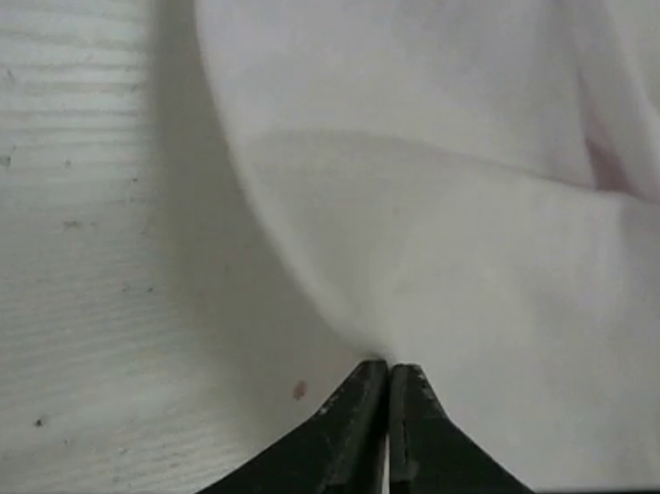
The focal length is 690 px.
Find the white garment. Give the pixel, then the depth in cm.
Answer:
(598, 275), 25.8 cm

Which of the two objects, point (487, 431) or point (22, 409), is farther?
point (487, 431)

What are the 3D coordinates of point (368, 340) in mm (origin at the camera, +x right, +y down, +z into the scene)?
(13, 30, 217)

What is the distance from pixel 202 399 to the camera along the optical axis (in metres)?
0.195

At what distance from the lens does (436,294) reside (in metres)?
0.228

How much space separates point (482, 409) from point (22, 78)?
172 mm

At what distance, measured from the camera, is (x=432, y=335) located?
0.227 m

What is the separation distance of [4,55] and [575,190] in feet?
0.614

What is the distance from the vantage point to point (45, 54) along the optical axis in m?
0.176

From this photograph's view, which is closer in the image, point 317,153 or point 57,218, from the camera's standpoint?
point 57,218

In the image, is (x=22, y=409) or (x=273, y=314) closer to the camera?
(x=22, y=409)

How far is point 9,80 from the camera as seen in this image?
0.173m

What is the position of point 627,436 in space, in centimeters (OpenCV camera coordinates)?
(12.5, 7.9, 27.2)

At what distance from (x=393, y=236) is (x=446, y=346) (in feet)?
0.139

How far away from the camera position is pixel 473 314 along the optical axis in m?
0.235

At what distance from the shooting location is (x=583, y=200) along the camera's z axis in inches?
9.98

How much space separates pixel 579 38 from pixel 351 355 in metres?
0.147

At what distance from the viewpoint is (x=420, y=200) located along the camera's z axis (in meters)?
0.225
